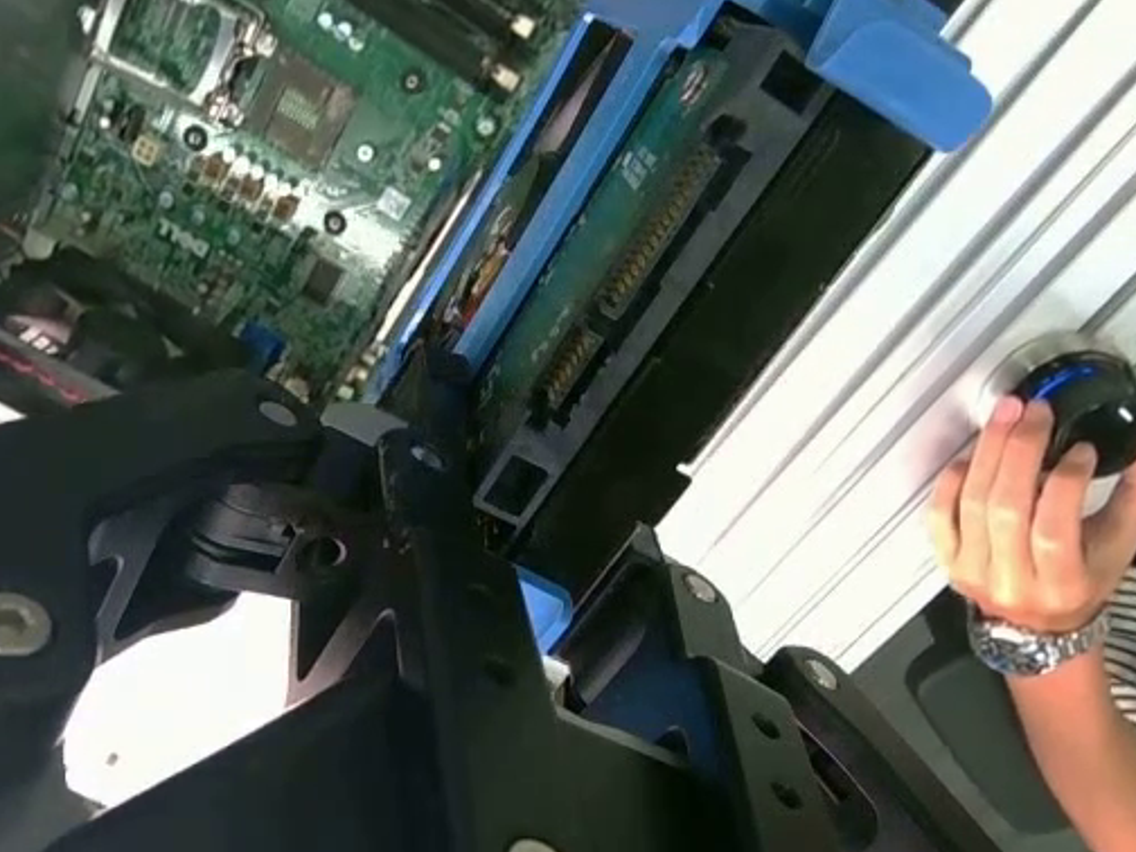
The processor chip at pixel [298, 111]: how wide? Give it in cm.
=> 4.1cm.
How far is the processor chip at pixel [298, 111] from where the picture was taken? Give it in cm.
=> 40.9cm.
